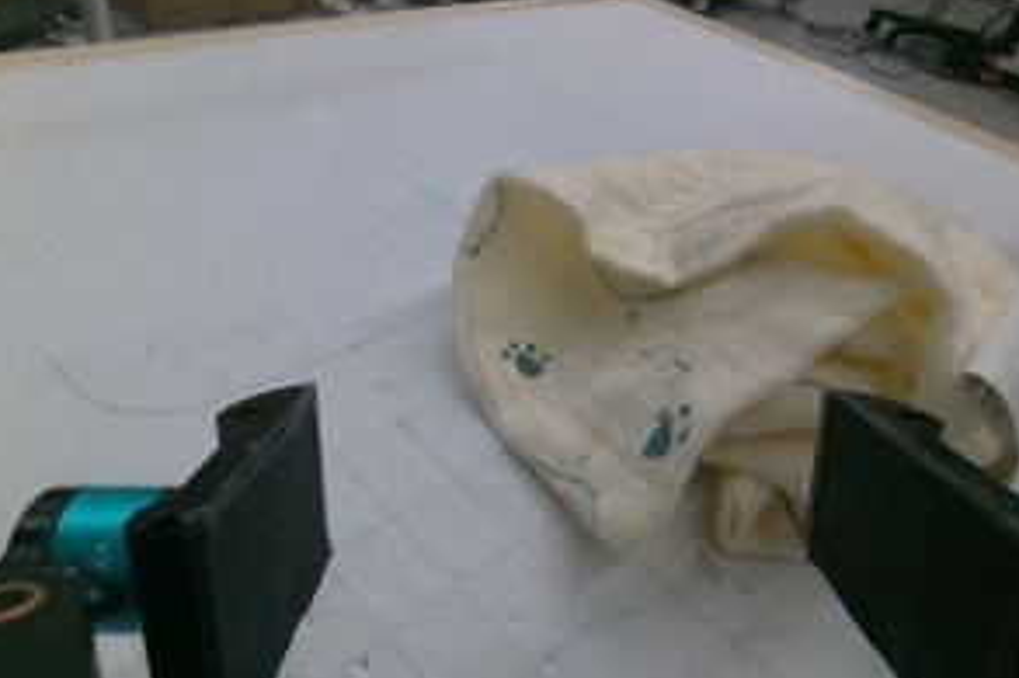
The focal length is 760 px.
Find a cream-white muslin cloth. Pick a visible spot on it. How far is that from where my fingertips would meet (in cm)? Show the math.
Where the fingertips would meet: at (558, 449), depth ≈ 11.4 cm
Cream-white muslin cloth: at (690, 286), depth ≈ 19.5 cm
Forward = object depth − fingertip depth = 19.5 − 11.4 = 8.1 cm
Right of the fingertips ≈ 4.1 cm
Down from the fingertips ≈ -3.7 cm
Distance = √(forward² + right² + down²) = √(8.1² + 4.1² + (-3.7)²) = 9.8 cm
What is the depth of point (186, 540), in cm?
6.7
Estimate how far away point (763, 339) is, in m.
0.163
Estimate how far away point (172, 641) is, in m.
0.068
